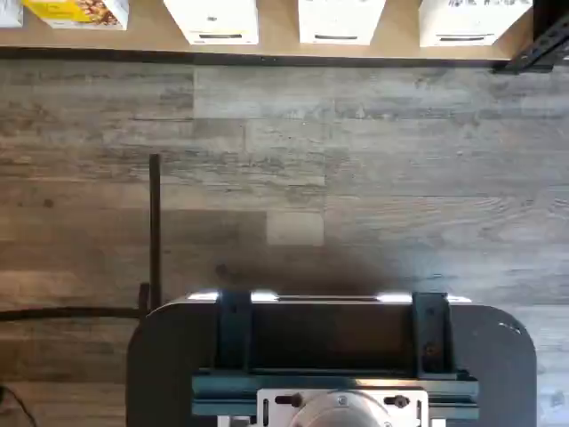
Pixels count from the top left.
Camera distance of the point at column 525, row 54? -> Roughly 87.8cm
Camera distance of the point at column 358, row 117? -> Roughly 99.2cm
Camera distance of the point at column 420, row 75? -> Roughly 99.1cm
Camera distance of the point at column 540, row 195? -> Roughly 98.5cm
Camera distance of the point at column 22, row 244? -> Roughly 100.7cm
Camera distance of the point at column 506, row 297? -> Roughly 98.6cm
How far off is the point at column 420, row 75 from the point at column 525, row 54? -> Roughly 18.2cm
